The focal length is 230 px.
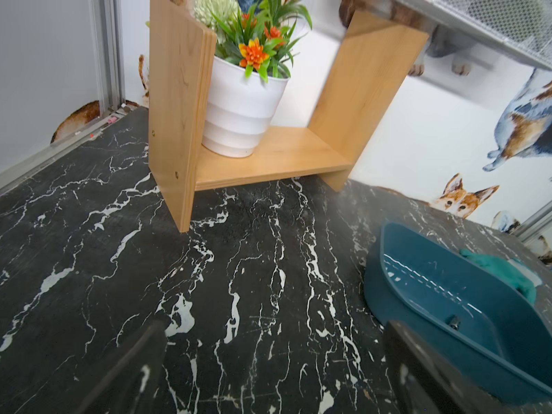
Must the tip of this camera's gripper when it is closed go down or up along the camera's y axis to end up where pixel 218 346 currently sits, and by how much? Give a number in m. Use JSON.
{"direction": "down", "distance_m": 0.078}

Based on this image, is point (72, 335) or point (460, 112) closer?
point (72, 335)

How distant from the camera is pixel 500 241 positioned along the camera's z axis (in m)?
0.639

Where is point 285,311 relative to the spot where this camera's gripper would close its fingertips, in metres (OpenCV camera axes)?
(0.011, 0.068, 0.182)

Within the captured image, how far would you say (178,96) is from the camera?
237 mm

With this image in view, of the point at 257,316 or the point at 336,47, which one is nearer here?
the point at 257,316

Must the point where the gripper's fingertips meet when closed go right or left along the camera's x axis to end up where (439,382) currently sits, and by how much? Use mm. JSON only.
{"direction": "right", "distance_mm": 48}

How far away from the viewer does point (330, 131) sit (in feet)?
1.693

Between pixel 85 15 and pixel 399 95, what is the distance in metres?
0.638

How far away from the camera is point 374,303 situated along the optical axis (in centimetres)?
30.5

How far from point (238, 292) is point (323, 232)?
0.634ft

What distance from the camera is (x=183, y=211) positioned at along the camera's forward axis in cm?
28.8

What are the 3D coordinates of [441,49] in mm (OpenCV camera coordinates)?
(344, -305, 472)

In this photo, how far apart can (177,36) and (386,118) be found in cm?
49.7

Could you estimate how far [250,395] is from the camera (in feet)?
0.687

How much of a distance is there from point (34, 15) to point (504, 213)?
3.714ft

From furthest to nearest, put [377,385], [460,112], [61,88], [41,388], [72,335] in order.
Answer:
[460,112]
[61,88]
[377,385]
[72,335]
[41,388]

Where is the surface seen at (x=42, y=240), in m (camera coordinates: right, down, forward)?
(-0.245, 0.033, 0.243)

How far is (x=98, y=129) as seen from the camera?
0.410 metres

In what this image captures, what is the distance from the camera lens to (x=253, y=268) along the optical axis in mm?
306

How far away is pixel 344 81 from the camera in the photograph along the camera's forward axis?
0.475 metres

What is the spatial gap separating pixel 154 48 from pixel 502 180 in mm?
860

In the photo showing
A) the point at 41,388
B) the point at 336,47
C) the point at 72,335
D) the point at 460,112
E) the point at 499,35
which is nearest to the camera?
the point at 41,388

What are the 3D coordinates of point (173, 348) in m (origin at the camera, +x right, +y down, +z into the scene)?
(-0.094, 0.121, 0.215)

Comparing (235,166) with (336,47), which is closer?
(235,166)

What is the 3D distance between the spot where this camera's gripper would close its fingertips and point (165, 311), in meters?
0.184

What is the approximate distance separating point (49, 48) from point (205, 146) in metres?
0.297
